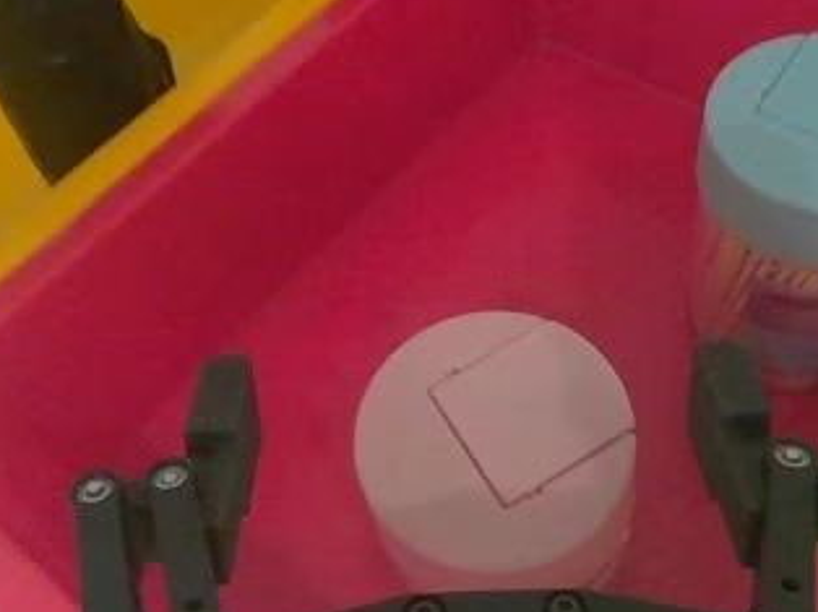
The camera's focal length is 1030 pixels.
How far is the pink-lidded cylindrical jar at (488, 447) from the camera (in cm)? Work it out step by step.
Actual size ≈ 4.9 cm
Edge pixels: (352, 447), (634, 447)
Size in pixels = 634 - 352 = 282 px
Depth = focal length * actual size / size in pixels = 1030 * 4.9 / 282 = 17.9 cm
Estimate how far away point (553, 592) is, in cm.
11.3
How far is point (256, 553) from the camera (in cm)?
25.8
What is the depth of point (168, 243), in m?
0.258
